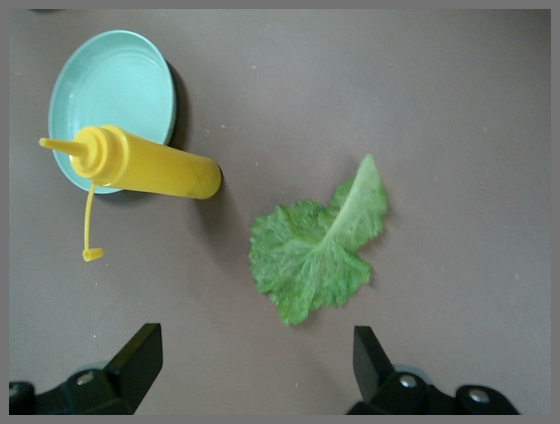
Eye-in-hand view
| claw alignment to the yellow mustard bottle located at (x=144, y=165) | left 95 mm, then up 86 mm |
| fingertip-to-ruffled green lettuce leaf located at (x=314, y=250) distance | 150 mm |
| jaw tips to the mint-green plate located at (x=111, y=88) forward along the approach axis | 280 mm |
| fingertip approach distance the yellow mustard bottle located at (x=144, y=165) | 102 mm |
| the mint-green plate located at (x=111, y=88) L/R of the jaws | left |
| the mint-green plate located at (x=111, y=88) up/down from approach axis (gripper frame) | up 189 mm |
